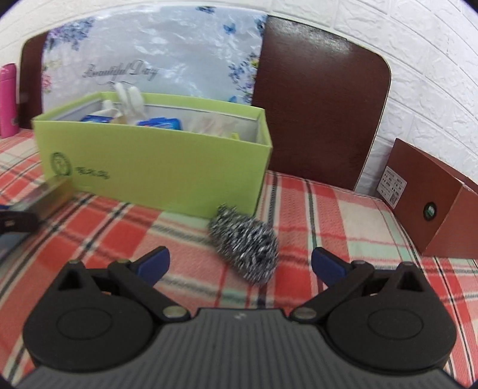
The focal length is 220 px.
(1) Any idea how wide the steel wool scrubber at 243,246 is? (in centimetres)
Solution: 4.3
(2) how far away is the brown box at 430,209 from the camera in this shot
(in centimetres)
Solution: 21.1
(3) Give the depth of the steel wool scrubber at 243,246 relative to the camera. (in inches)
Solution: 6.4
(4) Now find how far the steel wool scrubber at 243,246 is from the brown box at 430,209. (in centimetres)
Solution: 25.3
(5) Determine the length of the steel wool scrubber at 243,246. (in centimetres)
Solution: 6.8
